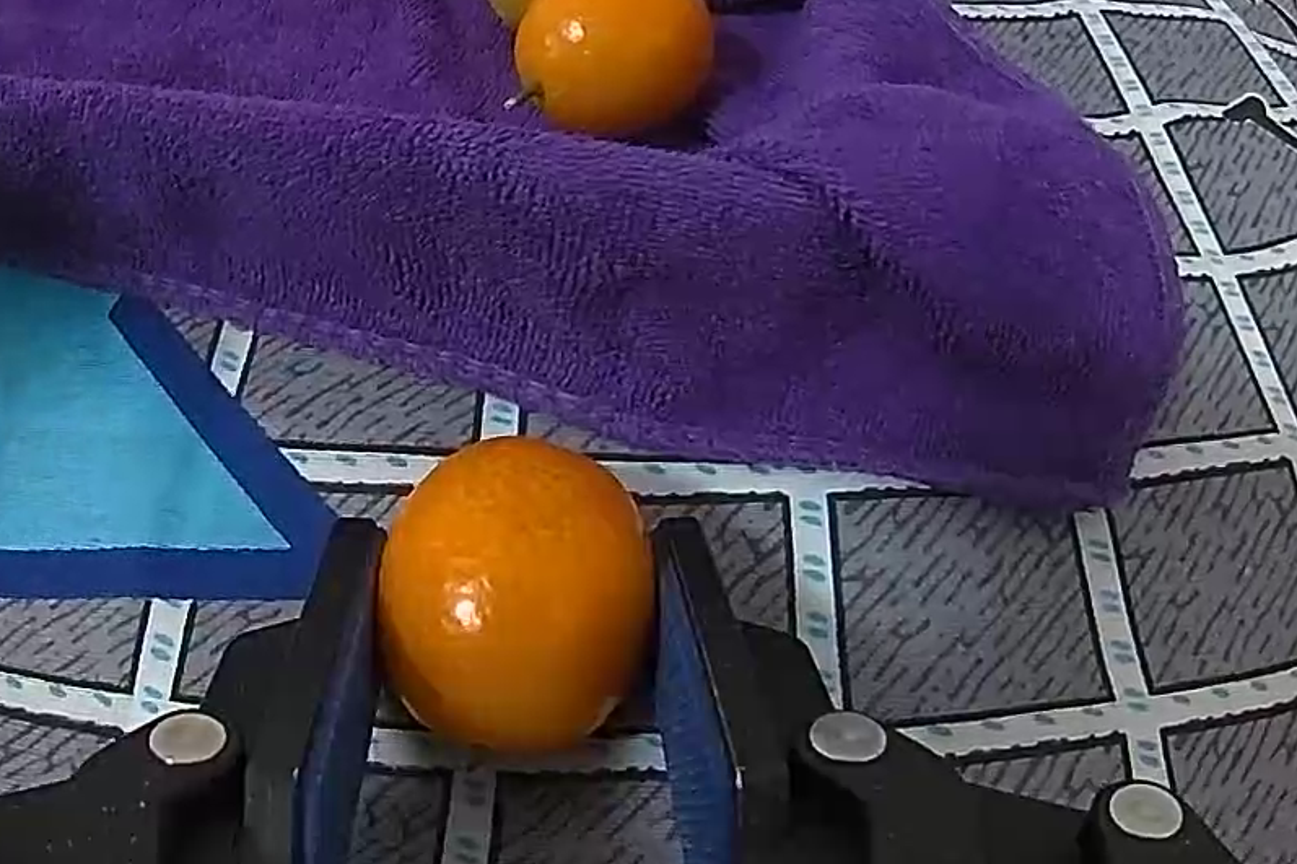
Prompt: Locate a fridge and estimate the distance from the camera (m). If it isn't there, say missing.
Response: missing

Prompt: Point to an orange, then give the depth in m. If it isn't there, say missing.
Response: (518, 596), 0.10 m

